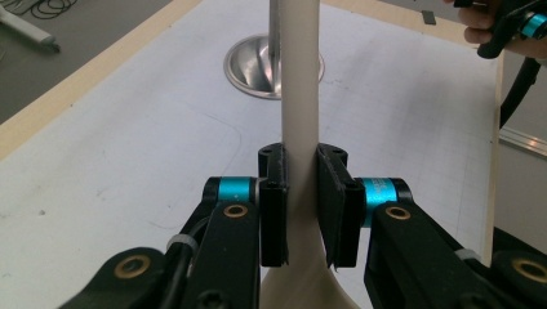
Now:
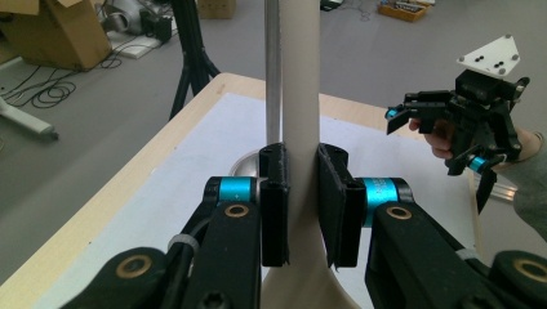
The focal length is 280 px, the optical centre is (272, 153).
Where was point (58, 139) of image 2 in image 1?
[60, 52]
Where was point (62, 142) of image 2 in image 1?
[63, 54]
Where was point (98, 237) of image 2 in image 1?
[81, 101]
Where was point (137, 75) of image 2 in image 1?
out of view
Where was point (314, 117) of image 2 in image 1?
moved
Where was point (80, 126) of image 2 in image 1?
[82, 41]
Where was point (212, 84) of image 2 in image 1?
out of view
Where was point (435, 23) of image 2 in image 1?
out of view
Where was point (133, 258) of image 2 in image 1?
on the gripper
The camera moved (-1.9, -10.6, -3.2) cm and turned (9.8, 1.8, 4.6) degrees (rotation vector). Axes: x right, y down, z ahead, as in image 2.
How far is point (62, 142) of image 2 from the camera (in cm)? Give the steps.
In image 1: (63, 54)
Lens distortion: small
With the camera's turn undone = (63, 54) rotated by (-9.8, -1.8, -4.6) degrees = (52, 120)
Disparity in y = 120 - 142 = -22 px
Pixels from centre = 120 - 153 = -33 px
Depth = (focal length * move down - pixels from centre * move ahead) / disparity = (280 * (-10.6) - (-33) * (-3.2)) / (-22) = (-2968 - 105.6) / (-22) = -3073.6 / (-22) = 139.7 cm
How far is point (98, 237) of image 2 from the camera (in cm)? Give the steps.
In image 1: (81, 101)
Lens distortion: small
With the camera's turn undone = (81, 101) rotated by (-9.8, -1.8, -4.6) degrees = (69, 165)
Disparity in y = 165 - 237 = -72 px
Pixels from centre = 165 - 153 = 12 px
Depth = (focal length * move down - pixels from centre * move ahead) / disparity = (280 * (-10.6) - 12 * (-3.2)) / (-72) = (-2968 - (-38.4)) / (-72) = -2929.6 / (-72) = 40.7 cm
